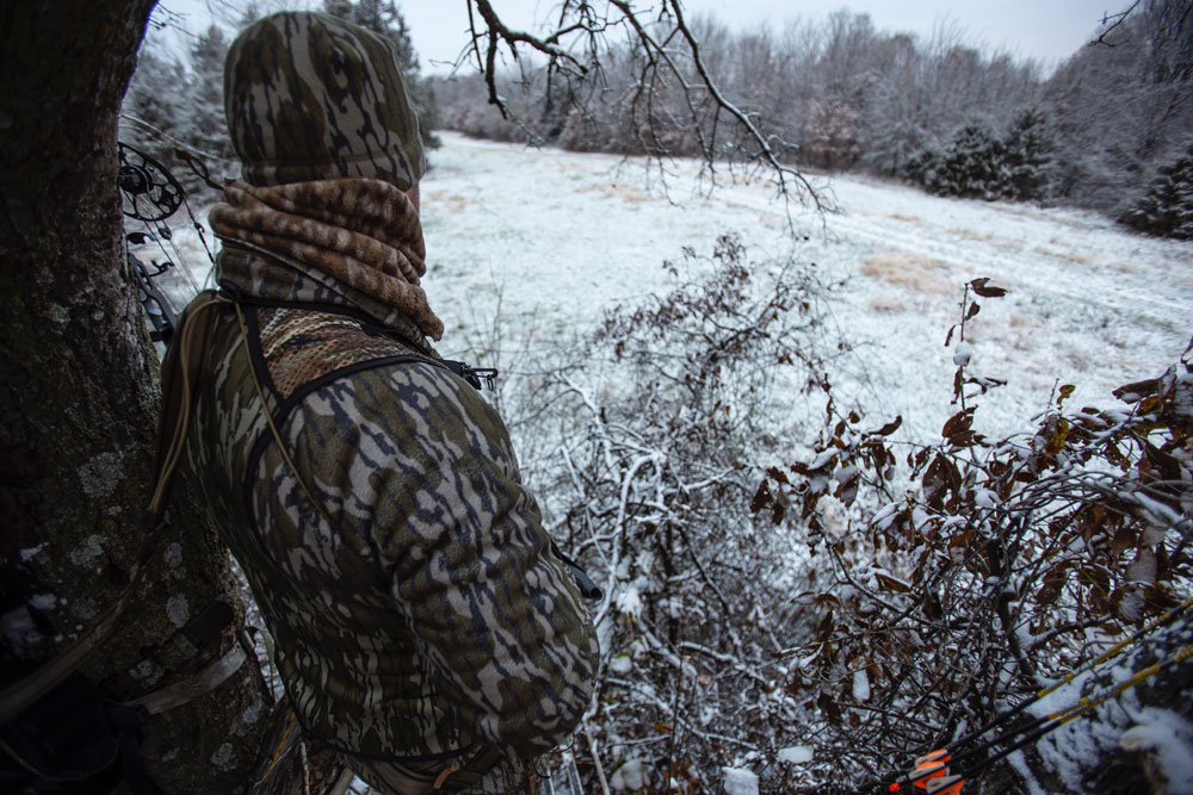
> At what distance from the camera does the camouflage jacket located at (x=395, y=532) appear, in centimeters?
62.3cm.
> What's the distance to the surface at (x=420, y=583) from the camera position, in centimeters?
63.0cm.
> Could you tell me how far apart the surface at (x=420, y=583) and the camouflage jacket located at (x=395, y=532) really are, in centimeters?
5.9cm.
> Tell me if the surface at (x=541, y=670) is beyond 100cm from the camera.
Nope.
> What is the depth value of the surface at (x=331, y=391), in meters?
0.619m.
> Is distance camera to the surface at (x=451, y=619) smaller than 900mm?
Yep.
